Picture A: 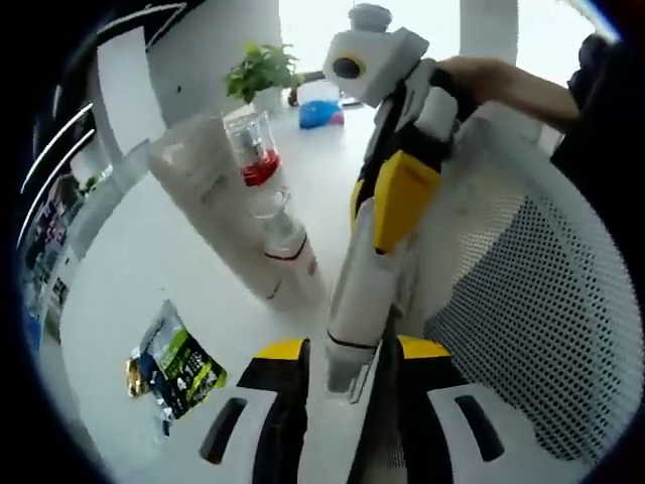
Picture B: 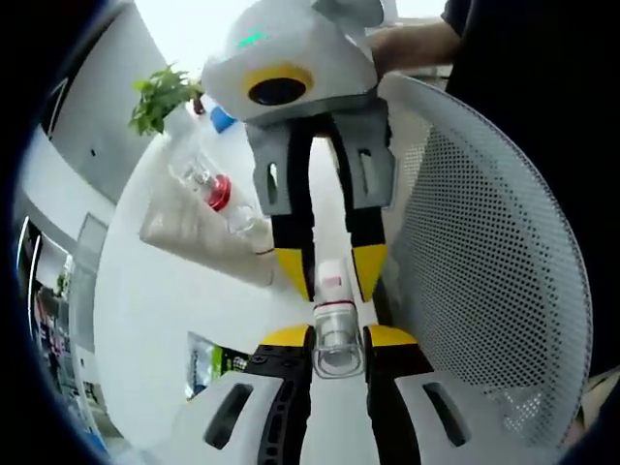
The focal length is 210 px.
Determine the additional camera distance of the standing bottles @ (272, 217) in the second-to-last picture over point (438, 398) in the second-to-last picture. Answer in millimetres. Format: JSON {"result_mm": 69}
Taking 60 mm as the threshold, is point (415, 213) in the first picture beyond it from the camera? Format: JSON {"result": true}
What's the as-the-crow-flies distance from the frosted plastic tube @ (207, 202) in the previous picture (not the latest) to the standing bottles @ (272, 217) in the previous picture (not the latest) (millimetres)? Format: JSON {"result_mm": 41}
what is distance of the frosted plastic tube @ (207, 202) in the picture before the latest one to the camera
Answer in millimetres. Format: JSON {"result_mm": 100}
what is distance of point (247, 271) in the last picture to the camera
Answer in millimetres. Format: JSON {"result_mm": 177}
